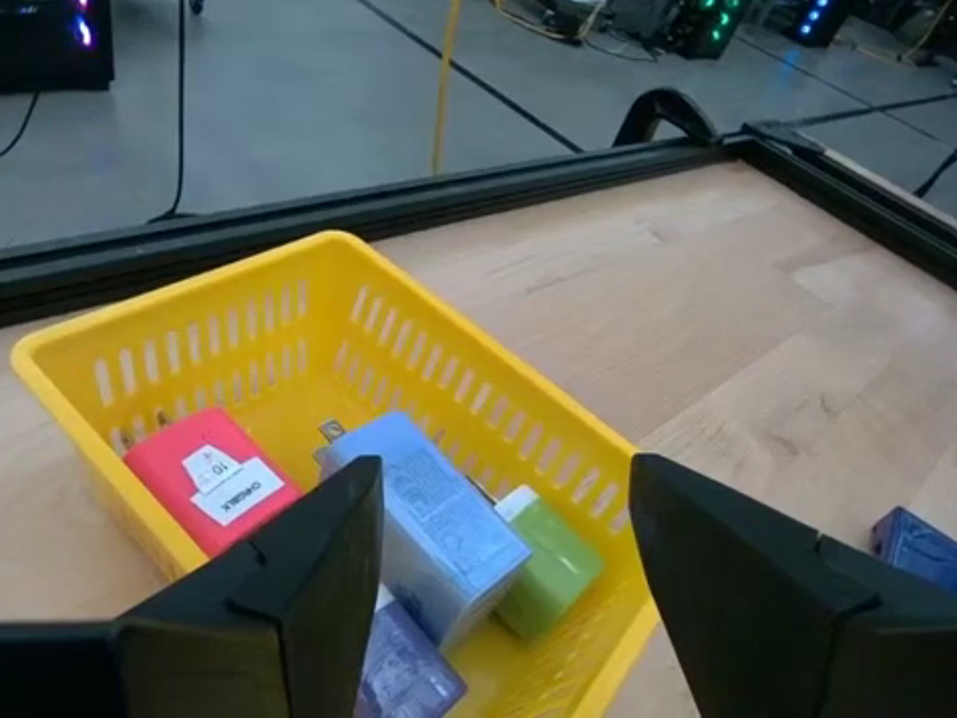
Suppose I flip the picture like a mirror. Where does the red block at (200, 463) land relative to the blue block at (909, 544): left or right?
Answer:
right
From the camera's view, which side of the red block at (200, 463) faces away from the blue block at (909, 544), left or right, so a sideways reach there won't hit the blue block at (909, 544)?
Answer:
left
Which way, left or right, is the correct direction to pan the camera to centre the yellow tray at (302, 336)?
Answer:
left
